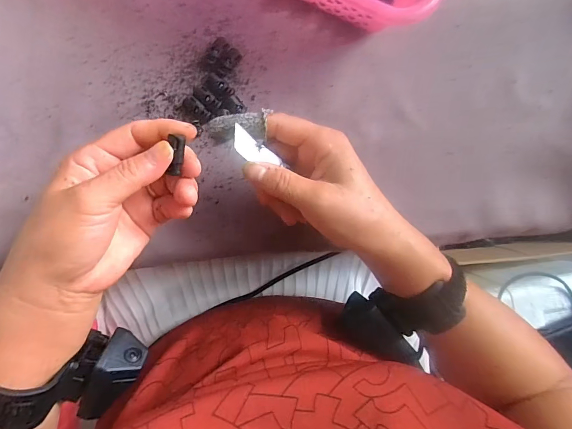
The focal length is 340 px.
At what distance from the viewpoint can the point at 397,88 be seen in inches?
12.67

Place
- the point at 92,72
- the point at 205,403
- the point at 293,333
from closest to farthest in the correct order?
the point at 205,403, the point at 293,333, the point at 92,72

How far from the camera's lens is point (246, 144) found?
0.242 meters

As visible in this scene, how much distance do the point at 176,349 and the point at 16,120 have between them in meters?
0.256

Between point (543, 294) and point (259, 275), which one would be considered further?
point (543, 294)

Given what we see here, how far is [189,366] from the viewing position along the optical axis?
28.6 centimetres

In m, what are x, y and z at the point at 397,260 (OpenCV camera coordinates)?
(0.080, 0.033, 0.251)

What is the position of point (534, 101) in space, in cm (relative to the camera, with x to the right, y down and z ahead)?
(24.6, -11.3, 32.7)

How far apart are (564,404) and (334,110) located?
288mm

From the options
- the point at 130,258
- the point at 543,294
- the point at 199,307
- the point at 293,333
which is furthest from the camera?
the point at 543,294

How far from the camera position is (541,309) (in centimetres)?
56.5

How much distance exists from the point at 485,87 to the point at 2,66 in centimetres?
46.5

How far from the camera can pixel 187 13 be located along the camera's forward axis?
315 mm

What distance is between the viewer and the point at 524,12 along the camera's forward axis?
0.331 meters

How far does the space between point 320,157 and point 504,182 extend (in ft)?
0.684

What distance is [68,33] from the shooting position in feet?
1.027

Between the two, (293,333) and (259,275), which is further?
(259,275)

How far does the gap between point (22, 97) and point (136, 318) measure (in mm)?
254

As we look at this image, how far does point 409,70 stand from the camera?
1.054 ft

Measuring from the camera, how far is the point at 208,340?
29.7 centimetres

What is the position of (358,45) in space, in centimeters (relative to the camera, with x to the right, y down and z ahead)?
(7.0, -16.5, 31.8)

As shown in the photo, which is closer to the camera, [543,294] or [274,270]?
[274,270]

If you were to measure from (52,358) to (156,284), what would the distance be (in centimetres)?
17.7
